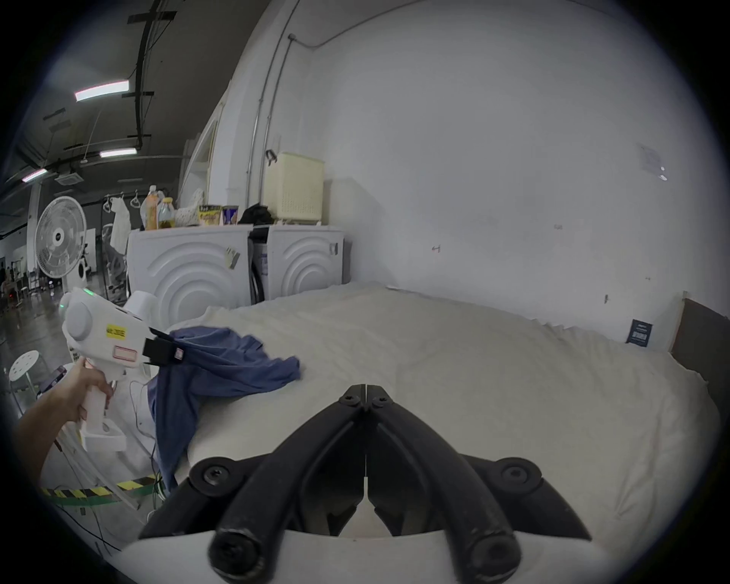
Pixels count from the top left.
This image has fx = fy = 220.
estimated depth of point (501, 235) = 91.3 cm
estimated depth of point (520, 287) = 88.9 cm
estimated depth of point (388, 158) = 122.2 cm
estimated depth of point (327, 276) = 134.5 cm
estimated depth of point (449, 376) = 43.9 cm
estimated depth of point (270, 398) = 34.8 cm
